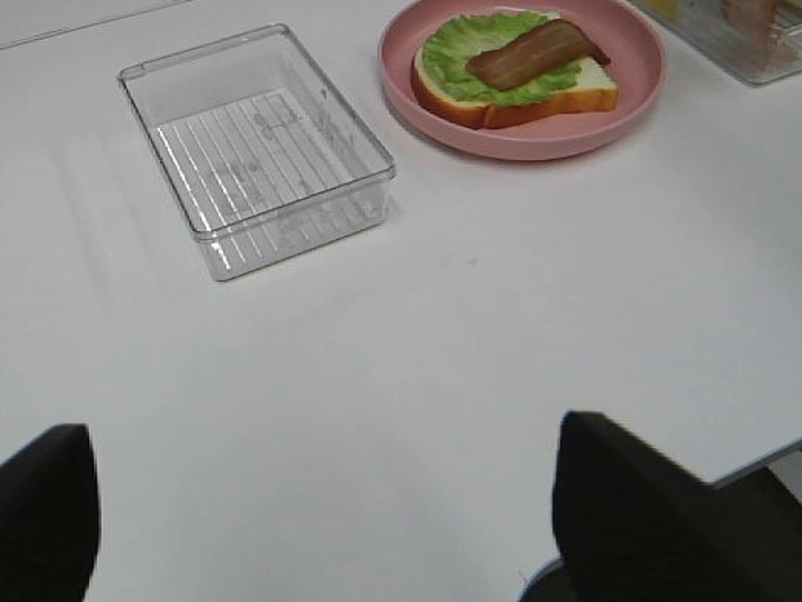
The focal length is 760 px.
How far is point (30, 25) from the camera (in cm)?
68.6
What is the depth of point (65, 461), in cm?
10.5
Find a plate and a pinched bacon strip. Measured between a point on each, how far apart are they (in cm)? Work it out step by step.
Plate: pixel (616, 26), depth: about 60.0 cm
Pinched bacon strip: pixel (554, 42), depth: about 56.3 cm
Offset in the image plane: about 6.3 cm
Depth offset = 60.0 - 56.3 = 3.7 cm
Straight-line distance = sqrt(offset in the image plane^2 + depth offset^2) = sqrt(6.3^2 + 3.7^2) = 7.3 cm
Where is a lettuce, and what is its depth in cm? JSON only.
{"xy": [462, 36], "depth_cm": 59.2}
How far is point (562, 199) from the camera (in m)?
0.508
